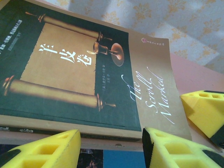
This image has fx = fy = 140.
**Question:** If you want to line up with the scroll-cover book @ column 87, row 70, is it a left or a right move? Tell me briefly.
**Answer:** Should be left.

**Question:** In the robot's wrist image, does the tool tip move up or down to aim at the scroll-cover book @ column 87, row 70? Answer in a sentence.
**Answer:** Nudge it up.

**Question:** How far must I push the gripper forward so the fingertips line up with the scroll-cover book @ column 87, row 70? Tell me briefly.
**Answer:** Around 5.6 cm forward.

